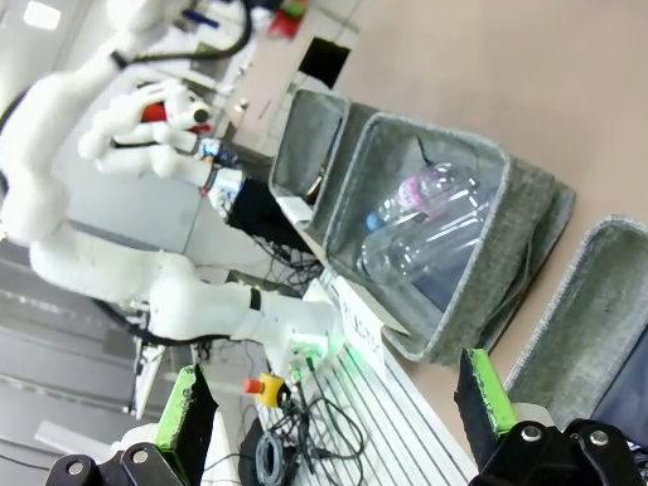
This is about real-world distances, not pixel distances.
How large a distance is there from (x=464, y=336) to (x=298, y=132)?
2.065 feet

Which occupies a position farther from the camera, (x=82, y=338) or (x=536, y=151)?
(x=82, y=338)

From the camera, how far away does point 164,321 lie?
860 millimetres

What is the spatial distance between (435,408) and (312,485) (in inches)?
20.37

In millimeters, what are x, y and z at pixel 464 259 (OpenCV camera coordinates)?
(164, 19, 519)

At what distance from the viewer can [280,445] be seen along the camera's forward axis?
946mm

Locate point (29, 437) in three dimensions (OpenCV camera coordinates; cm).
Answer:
(-227.4, 147.9, 279.9)

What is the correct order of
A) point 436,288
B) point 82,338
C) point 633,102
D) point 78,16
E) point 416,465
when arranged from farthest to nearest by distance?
point 78,16
point 82,338
point 416,465
point 436,288
point 633,102

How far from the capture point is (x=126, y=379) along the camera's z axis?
12.415 feet

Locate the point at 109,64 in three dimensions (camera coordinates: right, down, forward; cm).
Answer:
(-36.4, -30.7, 68.5)

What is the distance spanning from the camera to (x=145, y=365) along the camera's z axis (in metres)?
2.366

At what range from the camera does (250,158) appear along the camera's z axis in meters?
2.285

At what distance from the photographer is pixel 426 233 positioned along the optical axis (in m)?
0.588

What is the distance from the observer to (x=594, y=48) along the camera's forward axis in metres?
0.425

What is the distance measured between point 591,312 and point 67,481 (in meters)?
0.360

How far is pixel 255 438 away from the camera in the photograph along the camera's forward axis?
1.170m

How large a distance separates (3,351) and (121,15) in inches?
149.55

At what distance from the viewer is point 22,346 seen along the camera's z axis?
3401mm

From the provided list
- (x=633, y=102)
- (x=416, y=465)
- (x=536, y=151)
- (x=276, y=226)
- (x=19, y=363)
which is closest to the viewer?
(x=633, y=102)

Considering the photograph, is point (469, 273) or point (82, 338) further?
point (82, 338)

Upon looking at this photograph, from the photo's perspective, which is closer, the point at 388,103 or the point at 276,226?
the point at 388,103

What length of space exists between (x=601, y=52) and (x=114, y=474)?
0.553 m

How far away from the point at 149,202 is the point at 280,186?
518.9 cm
